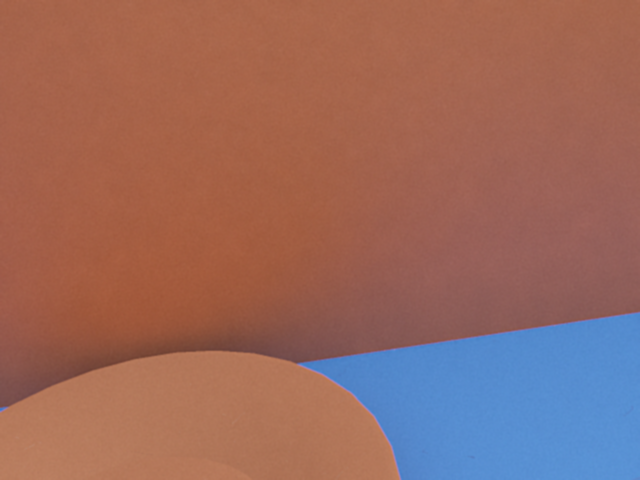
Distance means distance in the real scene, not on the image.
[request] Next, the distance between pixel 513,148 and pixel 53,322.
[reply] 18 cm
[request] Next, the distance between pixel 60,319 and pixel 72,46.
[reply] 11 cm
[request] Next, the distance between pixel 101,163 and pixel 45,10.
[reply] 6 cm
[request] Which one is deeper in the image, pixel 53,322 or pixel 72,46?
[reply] Pixel 53,322
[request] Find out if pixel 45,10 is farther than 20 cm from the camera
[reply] Yep
